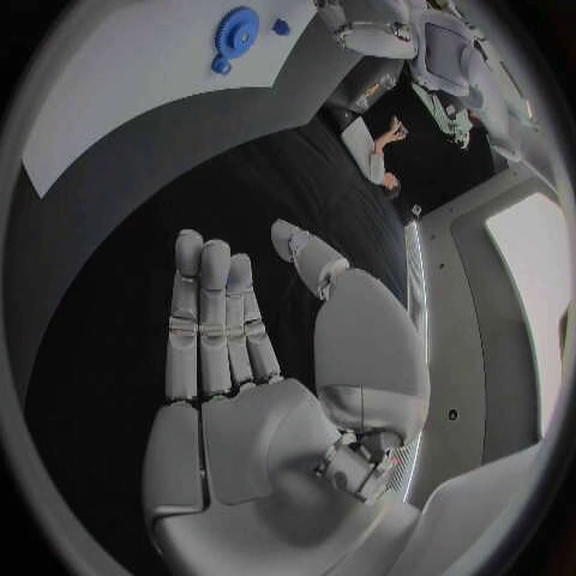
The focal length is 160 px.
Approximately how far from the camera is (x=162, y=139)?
0.520 feet

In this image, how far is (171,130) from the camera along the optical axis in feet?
0.52

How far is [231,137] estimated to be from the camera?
1.006 feet

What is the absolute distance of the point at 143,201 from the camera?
8.41 inches

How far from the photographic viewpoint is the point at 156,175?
20.1 cm

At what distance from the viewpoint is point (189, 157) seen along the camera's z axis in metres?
0.24

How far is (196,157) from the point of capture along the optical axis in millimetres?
263

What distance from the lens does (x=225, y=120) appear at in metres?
0.24

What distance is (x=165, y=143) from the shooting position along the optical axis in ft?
0.55
